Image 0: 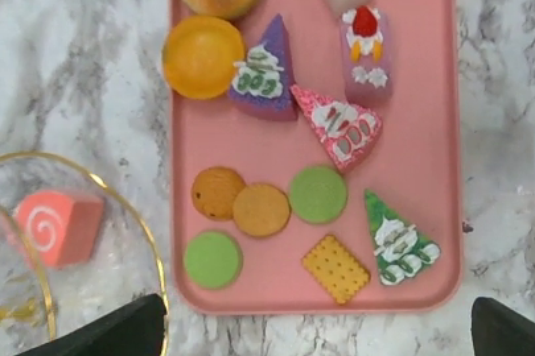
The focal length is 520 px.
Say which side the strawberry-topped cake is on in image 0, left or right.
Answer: Right.
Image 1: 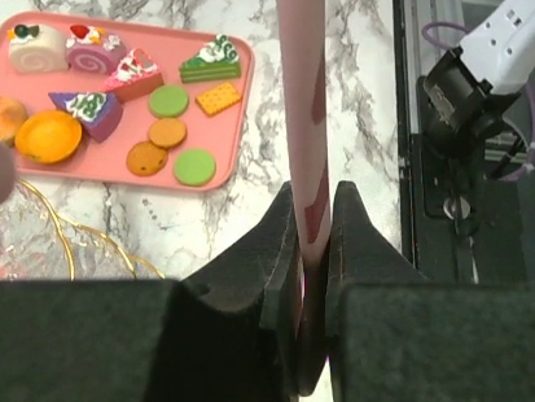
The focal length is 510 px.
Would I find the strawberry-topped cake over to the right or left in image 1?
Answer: Left.
